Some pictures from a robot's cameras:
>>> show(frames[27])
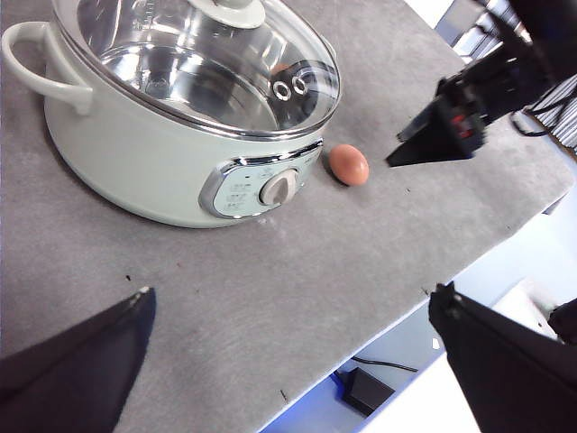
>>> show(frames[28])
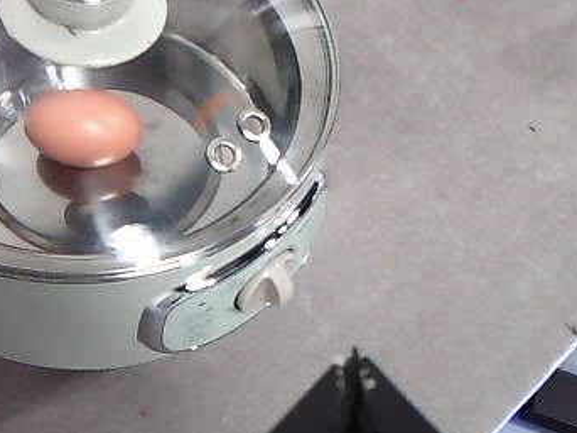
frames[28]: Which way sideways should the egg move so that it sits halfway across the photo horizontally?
right
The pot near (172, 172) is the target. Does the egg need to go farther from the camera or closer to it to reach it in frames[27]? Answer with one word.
closer
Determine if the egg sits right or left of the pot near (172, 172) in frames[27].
right
